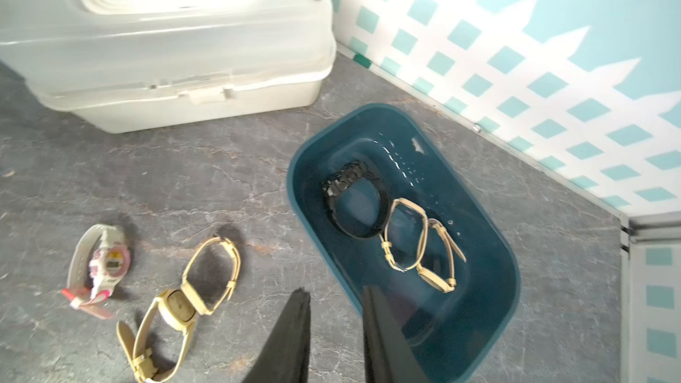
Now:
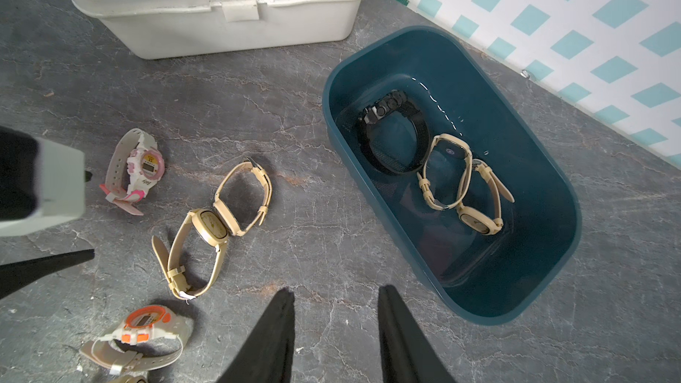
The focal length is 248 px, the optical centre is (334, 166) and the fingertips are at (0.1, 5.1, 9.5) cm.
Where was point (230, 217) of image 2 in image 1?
[197, 299]
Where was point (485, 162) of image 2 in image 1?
[440, 222]
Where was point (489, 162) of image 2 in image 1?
[444, 221]
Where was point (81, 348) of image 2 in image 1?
out of view
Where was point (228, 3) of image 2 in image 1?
[195, 91]
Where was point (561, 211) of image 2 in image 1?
[503, 267]
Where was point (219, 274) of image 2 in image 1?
[187, 355]
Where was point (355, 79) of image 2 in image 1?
[321, 148]
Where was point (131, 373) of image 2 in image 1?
out of view
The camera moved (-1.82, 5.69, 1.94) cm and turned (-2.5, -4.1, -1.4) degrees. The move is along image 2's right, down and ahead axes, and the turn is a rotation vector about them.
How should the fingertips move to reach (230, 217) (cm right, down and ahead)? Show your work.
Same point in image 1: (197, 299)
Lens distortion: small, but non-square pixels can throw off triangulation
Depth by eye ≈ 21.1 cm
Right of the camera ≈ -8.9 cm
Down from the camera ≈ 4.0 cm
Offset = (right, down, depth) - fingertips = (-8.9, 4.0, 21.1) - (0.1, 5.1, 9.5) = (-9.0, -1.1, 11.6) cm
Between the fingers? no
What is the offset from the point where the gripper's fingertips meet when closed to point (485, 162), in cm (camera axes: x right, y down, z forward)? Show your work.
Same point in image 1: (440, 222)
Lens distortion: small, but non-square pixels can throw off triangulation
Depth by eye ≈ 29.0 cm
Right of the camera = (x - centre x) · depth / focal length = (485 - 334) · 29.0 / 248 = 17.7 cm
Down from the camera = (y - centre y) · depth / focal length = (162 - 166) · 29.0 / 248 = -0.5 cm
Offset = (right, down, depth) - fingertips = (17.7, -0.5, 29.0) - (0.1, 5.1, 9.5) = (17.6, -5.6, 19.5) cm
Between the fingers? no
